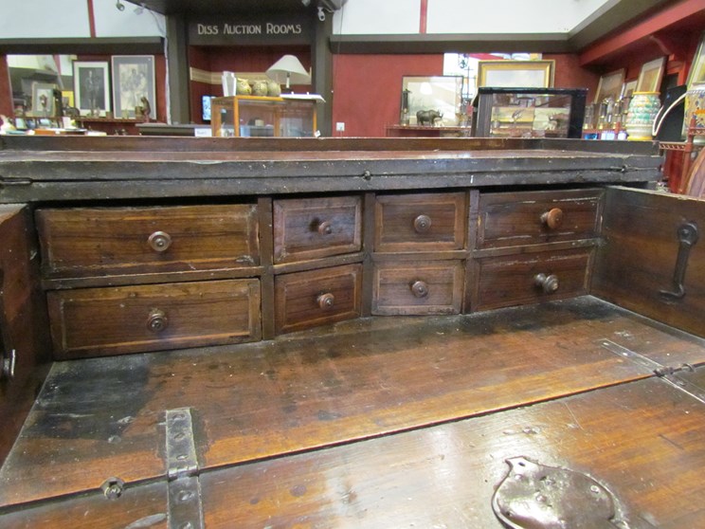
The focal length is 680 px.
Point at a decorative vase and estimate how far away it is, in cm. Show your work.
Location: (641, 115)
Edges: (635, 139), (648, 92)
Span in pixels = sqrt((648 - 635)^2 + (139 - 92)^2) = 49 px
Actual span: about 33.1 cm
Depth = focal length * actual span / span in pixels = 680 * 33.1 / 49 = 459.3 cm
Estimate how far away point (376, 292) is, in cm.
278.4
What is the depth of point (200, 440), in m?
2.318
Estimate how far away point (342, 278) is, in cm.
273.1
